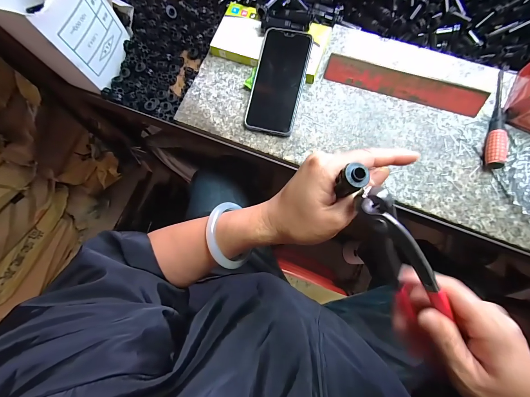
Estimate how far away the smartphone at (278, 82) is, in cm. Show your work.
Edges: (291, 30), (267, 133)
Real size across the view ≈ 16.1 cm
Size in the image = √((291 - 267)² + (133 - 30)²) = 106 px
Focal length ≈ 250 px
Distance from the camera = focal length × real size / size in the image = 250 × 16.1 / 106 = 38.0 cm
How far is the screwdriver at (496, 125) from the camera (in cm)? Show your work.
Edges: (503, 71), (485, 166)
Real size across the view ≈ 13.9 cm
Size in the image = √((503 - 485)² + (166 - 71)²) = 97 px
Distance from the camera = focal length × real size / size in the image = 250 × 13.9 / 97 = 35.8 cm
